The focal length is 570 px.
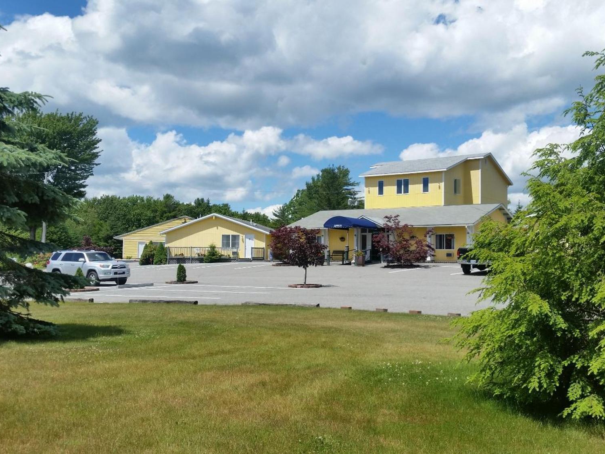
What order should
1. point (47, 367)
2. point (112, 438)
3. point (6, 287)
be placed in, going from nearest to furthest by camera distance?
point (112, 438) → point (47, 367) → point (6, 287)

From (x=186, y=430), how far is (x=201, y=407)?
0.73 meters

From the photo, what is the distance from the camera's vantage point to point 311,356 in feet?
29.3

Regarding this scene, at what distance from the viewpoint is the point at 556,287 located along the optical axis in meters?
5.83

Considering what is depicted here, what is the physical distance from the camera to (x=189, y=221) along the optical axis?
55.1m

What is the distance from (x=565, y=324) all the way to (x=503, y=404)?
1500 millimetres

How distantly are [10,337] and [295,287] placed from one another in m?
15.7

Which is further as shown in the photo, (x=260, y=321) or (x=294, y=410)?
(x=260, y=321)

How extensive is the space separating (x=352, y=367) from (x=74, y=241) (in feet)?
192

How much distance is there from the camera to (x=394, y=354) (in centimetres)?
922

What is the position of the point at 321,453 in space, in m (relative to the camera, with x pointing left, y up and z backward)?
(-0.17, -1.99, -5.00)

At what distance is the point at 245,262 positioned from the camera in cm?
4946

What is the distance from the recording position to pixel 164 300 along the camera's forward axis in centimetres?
1837

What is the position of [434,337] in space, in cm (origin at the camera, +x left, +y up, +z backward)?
(-265, -221, -1135)

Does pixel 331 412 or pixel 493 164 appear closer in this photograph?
pixel 331 412

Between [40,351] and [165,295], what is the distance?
13.5m

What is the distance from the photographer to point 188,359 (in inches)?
341

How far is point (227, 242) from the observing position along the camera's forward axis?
53311 millimetres

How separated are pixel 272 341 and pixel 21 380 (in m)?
4.36

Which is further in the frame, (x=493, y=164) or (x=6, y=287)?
(x=493, y=164)

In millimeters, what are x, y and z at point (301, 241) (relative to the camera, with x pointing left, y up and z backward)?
(32, -697, -27188)

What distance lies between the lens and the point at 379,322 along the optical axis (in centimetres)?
1360

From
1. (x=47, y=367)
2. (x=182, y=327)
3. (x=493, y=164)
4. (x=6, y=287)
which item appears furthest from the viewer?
(x=493, y=164)
